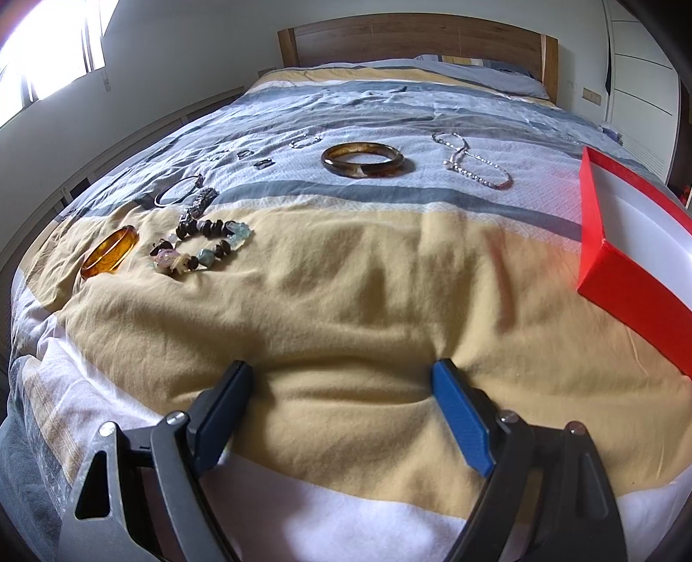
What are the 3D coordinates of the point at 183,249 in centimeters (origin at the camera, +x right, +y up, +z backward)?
(-11.3, 2.3, -16.1)

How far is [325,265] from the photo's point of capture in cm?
13.4

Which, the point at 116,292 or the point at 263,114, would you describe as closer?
the point at 116,292

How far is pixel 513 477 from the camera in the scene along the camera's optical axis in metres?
0.042

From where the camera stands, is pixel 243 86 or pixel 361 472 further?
pixel 243 86

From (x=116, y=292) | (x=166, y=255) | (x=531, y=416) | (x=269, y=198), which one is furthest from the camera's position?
(x=269, y=198)

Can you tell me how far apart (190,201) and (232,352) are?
0.202m

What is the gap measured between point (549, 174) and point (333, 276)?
0.257 m

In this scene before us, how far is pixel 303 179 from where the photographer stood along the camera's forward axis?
21.3cm

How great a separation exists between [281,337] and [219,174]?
0.245 meters

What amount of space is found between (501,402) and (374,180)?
17.9 centimetres

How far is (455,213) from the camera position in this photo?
0.158 m

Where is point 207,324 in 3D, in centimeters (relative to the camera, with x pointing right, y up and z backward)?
(-6.5, -2.0, -11.2)

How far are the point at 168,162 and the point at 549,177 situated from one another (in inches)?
22.83

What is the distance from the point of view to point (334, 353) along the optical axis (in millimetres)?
105

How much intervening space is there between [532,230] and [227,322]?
189mm

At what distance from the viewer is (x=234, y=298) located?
122 mm

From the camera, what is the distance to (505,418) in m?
0.064

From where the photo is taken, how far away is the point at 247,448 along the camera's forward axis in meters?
0.082

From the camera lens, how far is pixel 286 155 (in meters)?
0.271

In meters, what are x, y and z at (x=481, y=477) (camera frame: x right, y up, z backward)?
(0.047, -0.067, -0.064)

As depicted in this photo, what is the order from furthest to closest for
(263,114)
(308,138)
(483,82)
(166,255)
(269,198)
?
(483,82) > (263,114) > (308,138) > (269,198) > (166,255)

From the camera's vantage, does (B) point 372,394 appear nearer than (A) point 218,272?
Yes
